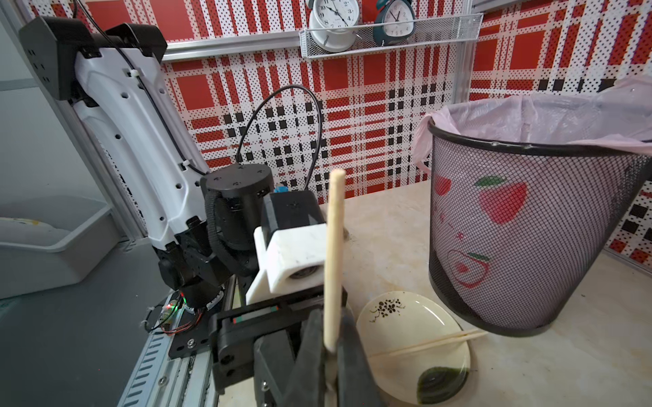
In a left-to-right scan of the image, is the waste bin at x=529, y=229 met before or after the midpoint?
after
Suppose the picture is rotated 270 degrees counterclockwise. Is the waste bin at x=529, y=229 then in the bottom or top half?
bottom
